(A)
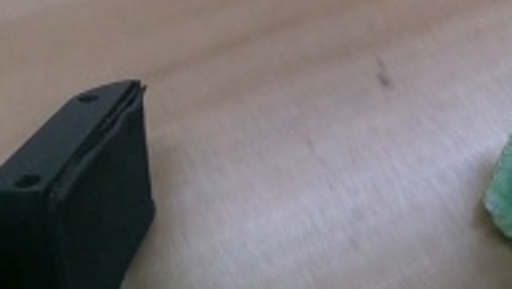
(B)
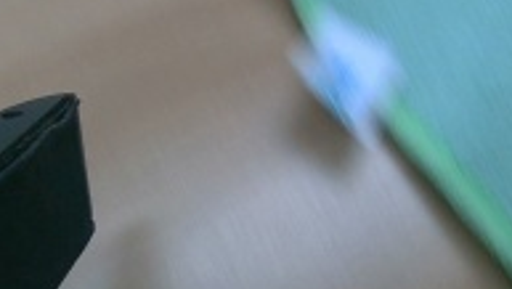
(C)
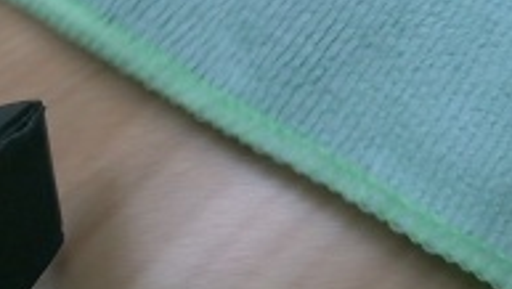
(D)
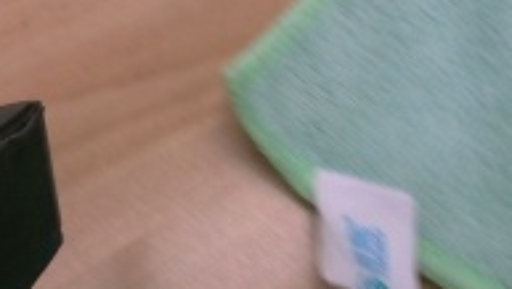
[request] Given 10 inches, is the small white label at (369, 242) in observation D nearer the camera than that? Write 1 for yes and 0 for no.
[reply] 1
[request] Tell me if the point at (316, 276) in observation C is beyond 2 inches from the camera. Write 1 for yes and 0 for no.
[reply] 1
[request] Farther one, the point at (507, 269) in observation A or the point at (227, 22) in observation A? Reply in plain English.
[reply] In terms of distance to the camera, between the point at (507, 269) in observation A and the point at (227, 22) in observation A the larger belongs to the point at (227, 22) in observation A.
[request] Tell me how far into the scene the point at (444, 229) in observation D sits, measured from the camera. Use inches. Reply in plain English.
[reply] Relative to the camera, the point at (444, 229) in observation D sits at a depth of 5.0 inches.
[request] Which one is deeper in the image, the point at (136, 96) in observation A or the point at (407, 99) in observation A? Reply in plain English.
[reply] Depth comparison of the point at (407, 99) in observation A and the point at (136, 96) in observation A: the farther is the point at (407, 99) in observation A.
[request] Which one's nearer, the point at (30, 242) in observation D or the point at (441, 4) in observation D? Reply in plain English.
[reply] The nearer to the camera, of the point at (30, 242) in observation D and the point at (441, 4) in observation D, is the point at (30, 242) in observation D.
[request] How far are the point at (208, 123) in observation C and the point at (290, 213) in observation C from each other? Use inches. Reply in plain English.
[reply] Going straight from the point at (208, 123) in observation C to the point at (290, 213) in observation C covers 0.8 inches.
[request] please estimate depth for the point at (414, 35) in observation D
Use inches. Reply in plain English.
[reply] The photo places the point at (414, 35) in observation D at a depth of 5.8 inches.
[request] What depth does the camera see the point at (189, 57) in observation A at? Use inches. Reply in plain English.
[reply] The photo places the point at (189, 57) in observation A at a depth of 4.7 inches.
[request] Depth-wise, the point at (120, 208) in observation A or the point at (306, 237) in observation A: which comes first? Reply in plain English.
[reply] Looking at the point at (120, 208) in observation A and the point at (306, 237) in observation A, what sits nearer the lens is the point at (120, 208) in observation A.
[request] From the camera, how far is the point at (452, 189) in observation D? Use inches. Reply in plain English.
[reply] In camera coordinates, the point at (452, 189) in observation D has a depth of 5.1 inches.
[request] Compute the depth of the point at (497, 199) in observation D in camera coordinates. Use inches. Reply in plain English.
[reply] Relative to the camera, the point at (497, 199) in observation D sits at a depth of 5.0 inches.
